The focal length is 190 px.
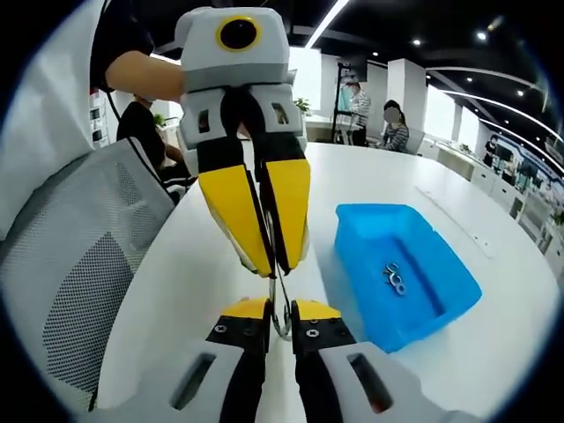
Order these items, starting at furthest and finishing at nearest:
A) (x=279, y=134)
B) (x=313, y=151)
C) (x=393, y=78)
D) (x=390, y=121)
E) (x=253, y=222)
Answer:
(x=393, y=78) → (x=390, y=121) → (x=313, y=151) → (x=279, y=134) → (x=253, y=222)

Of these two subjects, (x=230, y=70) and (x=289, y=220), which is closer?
(x=289, y=220)

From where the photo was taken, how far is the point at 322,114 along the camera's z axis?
3.92 metres

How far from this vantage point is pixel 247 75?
0.333ft

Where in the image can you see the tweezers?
(273, 291)

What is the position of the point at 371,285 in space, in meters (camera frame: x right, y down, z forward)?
(0.073, 0.057, 0.134)

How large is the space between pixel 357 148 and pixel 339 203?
21.98 inches

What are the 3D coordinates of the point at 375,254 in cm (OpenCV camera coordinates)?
(11.7, 4.9, 21.1)

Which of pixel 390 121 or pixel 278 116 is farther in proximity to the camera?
pixel 390 121

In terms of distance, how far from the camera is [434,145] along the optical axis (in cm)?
213.5

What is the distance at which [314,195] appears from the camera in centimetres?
34.5

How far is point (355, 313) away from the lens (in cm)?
14.8

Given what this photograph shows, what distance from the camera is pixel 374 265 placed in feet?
0.64

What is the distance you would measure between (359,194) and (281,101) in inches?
11.72

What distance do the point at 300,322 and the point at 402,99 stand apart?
15.012 ft

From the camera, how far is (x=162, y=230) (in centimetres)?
24.2

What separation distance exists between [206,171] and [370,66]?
5.25 metres

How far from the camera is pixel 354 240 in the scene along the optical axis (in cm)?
16.8
